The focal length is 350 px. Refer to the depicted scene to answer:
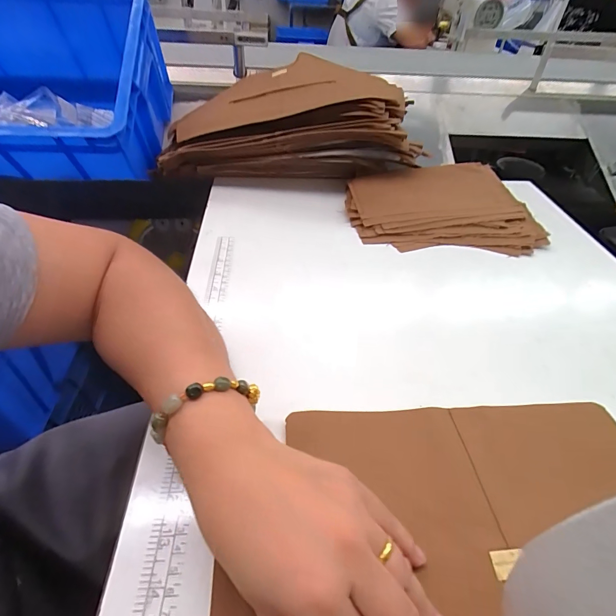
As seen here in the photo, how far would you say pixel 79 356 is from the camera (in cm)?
76.8

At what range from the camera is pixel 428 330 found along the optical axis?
492mm

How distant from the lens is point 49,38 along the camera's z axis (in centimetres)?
65.5

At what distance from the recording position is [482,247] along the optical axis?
0.463 meters

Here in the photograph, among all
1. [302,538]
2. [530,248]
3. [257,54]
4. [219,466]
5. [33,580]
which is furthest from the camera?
[257,54]

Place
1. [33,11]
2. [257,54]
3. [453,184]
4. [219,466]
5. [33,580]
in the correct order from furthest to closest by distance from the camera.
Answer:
[257,54] > [33,11] > [453,184] > [33,580] > [219,466]

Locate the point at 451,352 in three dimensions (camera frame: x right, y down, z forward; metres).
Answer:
(0.199, 0.062, 0.493)

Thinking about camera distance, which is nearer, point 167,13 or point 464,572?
point 464,572

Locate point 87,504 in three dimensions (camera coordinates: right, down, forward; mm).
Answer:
(-203, 180, 326)

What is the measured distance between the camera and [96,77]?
0.713 metres

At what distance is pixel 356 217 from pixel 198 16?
3.311 ft

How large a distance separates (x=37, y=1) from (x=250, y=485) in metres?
0.858

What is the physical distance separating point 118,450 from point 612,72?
1.318 meters

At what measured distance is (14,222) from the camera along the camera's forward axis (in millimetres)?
238

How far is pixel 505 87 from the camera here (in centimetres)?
86.1

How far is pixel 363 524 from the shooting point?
0.589ft

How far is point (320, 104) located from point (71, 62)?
1.743 ft

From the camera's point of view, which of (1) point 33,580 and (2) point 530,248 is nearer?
(1) point 33,580

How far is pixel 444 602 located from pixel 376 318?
0.344 metres

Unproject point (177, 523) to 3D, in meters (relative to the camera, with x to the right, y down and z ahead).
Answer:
(-0.083, 0.137, 0.226)

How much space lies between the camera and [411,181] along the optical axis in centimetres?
52.6

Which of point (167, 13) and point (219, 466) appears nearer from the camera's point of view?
point (219, 466)

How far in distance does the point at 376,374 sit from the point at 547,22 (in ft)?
5.668
